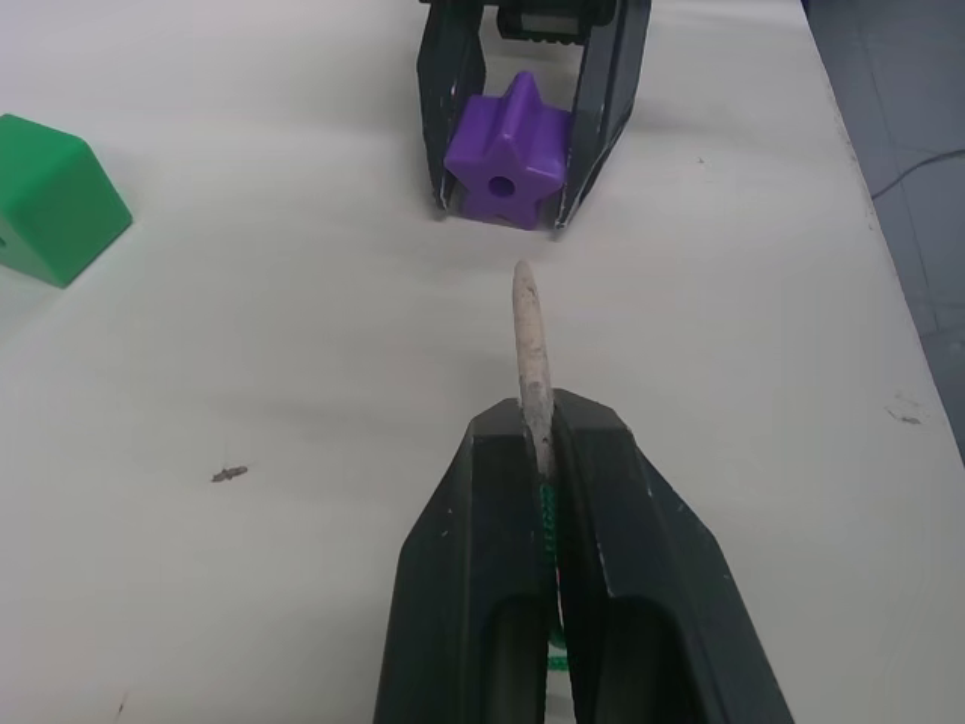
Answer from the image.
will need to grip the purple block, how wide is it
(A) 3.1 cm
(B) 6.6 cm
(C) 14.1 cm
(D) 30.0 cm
(A) 3.1 cm

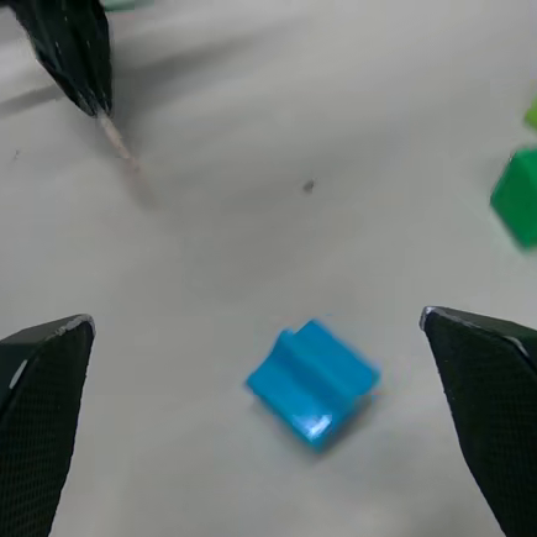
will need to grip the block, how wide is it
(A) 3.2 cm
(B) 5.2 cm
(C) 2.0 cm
(A) 3.2 cm

